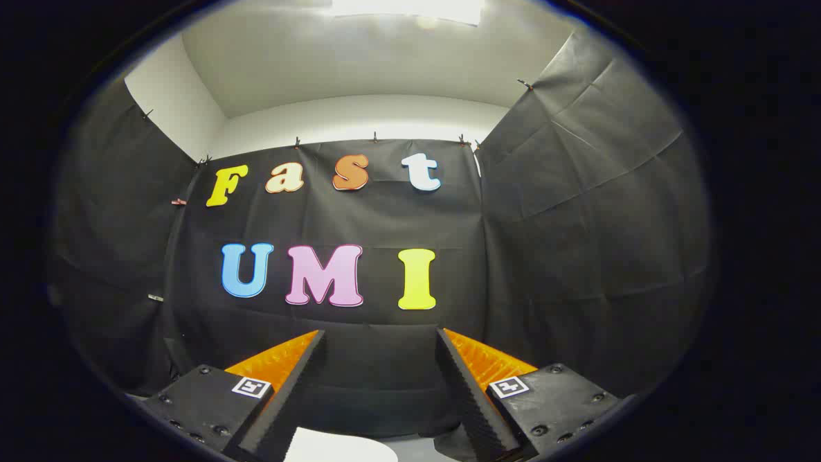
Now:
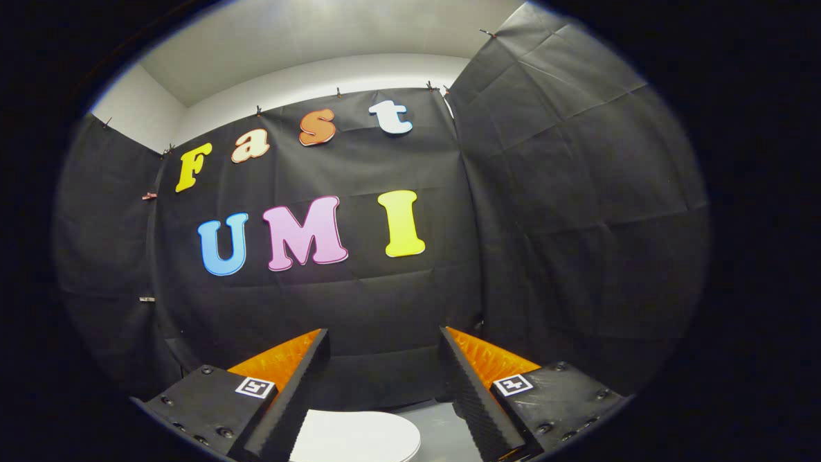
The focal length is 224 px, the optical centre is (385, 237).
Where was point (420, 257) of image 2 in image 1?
[429, 312]
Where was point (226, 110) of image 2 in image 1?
[266, 132]
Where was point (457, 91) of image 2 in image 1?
[488, 148]
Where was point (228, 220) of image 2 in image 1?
[254, 247]
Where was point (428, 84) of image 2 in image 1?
[460, 138]
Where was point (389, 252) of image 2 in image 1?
[401, 304]
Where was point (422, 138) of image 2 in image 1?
[448, 197]
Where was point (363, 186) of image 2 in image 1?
[386, 239]
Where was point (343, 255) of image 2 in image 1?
[358, 301]
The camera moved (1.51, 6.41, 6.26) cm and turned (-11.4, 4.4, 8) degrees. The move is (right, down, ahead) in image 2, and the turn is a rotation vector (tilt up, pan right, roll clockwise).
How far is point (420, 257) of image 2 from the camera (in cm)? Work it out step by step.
Match in image 1: (429, 312)
Lens distortion: too large to triangulate
Depth by eye ≈ 92.1 cm
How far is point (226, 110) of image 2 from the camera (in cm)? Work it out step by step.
Match in image 1: (266, 132)
Lens distortion: too large to triangulate
Depth by eye ≈ 137.4 cm
